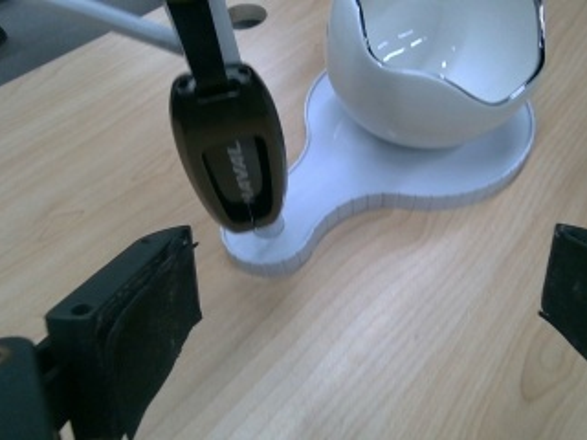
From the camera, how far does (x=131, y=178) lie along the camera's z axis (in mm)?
296

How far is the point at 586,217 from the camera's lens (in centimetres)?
23.7

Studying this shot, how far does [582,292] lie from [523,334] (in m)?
0.147

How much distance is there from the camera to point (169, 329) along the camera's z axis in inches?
3.30

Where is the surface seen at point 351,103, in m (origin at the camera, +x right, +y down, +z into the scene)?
(0.035, -0.070, 0.237)

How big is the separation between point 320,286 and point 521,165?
167 mm

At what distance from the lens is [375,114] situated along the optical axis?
22.6 cm

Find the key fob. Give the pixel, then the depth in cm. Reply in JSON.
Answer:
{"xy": [228, 156], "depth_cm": 15.5}

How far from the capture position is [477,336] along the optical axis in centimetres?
20.5

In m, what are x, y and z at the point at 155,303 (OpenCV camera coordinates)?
(-0.026, 0.016, 0.078)

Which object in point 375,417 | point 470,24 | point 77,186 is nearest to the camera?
point 375,417

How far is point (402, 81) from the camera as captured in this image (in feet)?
0.656

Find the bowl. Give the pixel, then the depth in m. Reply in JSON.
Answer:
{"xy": [437, 63], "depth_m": 0.284}

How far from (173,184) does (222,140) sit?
152 mm

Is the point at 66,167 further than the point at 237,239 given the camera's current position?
Yes

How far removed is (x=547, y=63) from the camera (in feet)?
1.061

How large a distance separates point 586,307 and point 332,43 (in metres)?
0.199

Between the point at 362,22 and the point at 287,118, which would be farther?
the point at 287,118

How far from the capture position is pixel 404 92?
20.4 cm
